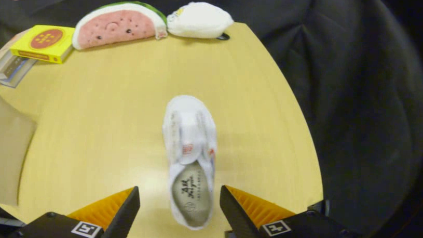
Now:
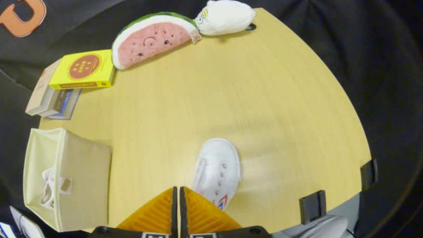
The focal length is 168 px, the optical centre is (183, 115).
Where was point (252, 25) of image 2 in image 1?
[225, 36]
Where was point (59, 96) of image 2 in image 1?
[13, 62]
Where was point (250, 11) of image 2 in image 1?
[228, 19]
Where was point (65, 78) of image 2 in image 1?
[25, 46]
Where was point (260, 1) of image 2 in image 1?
[248, 18]
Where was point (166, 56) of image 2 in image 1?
[125, 46]
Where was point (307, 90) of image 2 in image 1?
[263, 108]
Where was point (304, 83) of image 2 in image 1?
[261, 100]
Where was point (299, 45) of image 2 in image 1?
[269, 64]
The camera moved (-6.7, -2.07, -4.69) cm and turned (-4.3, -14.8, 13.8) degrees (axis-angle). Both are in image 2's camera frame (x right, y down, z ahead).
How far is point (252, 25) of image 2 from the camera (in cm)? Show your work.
Match in image 1: (225, 36)
Lens distortion: too large to triangulate
Depth ~ 48.3 cm
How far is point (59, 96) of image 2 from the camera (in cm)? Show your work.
Match in image 1: (13, 62)
Lens distortion: too large to triangulate
Depth ~ 51.8 cm
